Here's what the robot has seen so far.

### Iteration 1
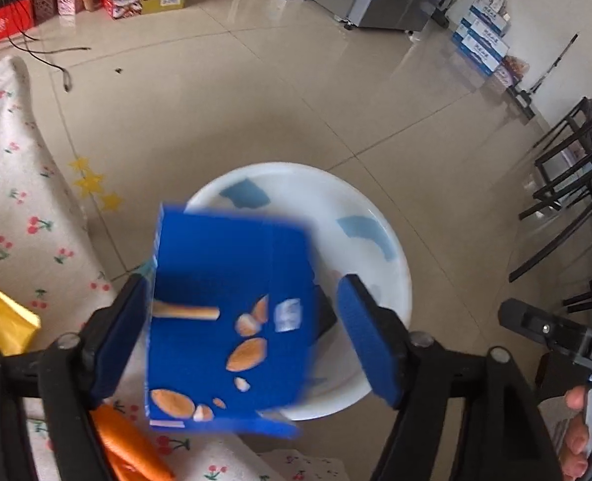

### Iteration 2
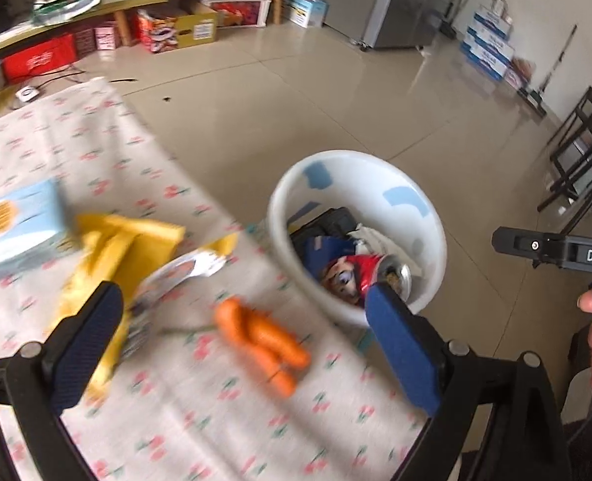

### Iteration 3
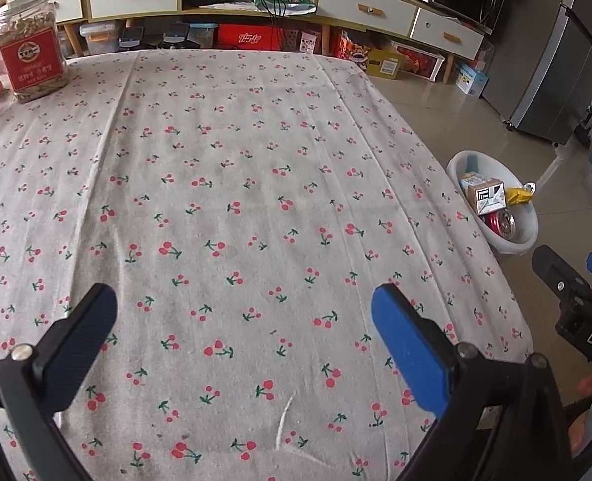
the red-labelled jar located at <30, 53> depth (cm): 22
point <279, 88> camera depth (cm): 38
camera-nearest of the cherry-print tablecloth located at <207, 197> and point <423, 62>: cherry-print tablecloth located at <207, 197>
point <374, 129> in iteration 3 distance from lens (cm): 37
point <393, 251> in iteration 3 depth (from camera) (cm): 27
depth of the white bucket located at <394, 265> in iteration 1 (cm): 24
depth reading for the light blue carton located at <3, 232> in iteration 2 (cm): 13
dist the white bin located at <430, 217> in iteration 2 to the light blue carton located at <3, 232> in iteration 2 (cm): 38
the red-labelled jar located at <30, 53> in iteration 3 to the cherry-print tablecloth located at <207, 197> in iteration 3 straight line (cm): 32
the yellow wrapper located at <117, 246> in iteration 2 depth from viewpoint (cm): 17
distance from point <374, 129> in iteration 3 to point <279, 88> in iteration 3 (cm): 14
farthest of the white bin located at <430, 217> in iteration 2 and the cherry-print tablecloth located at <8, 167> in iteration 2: white bin
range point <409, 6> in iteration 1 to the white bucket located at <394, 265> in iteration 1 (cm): 167
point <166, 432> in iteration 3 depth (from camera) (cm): 15
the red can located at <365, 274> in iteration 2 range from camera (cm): 25
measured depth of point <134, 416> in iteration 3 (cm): 15
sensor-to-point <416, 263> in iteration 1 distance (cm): 68
